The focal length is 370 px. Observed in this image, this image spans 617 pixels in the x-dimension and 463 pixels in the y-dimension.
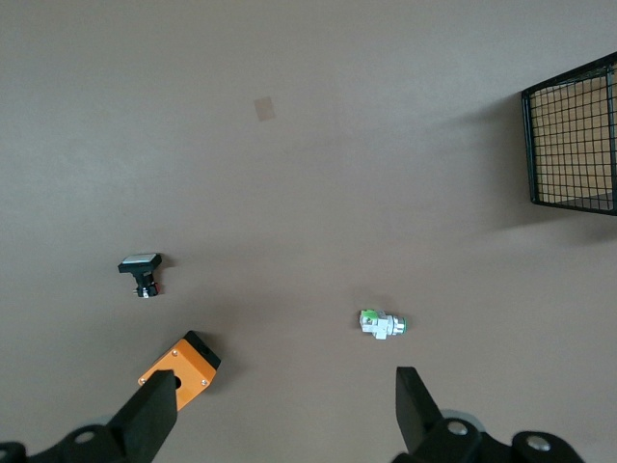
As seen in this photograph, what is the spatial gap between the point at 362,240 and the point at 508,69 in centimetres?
30.1

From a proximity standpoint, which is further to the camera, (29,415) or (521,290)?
(29,415)

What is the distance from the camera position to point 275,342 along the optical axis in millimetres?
572

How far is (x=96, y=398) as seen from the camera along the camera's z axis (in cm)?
59.6

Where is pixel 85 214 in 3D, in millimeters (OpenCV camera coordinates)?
(-331, -31, 543)

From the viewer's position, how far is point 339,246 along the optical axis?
1.781 feet

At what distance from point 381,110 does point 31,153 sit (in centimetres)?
49.9

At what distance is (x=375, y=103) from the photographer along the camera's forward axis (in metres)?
0.507

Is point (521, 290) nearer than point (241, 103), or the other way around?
point (241, 103)

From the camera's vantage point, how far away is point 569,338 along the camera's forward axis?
56.1cm

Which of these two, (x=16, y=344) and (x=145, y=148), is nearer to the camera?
(x=145, y=148)

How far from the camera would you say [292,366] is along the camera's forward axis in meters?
0.579

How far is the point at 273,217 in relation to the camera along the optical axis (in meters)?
0.537

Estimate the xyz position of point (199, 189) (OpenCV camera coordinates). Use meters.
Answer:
(-0.160, -0.066, 0.533)

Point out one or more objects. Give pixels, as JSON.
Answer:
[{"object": "orange box", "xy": [178, 371]}]

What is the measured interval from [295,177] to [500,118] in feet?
0.960

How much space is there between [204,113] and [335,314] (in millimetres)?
345

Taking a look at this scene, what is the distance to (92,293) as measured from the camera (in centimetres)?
56.4
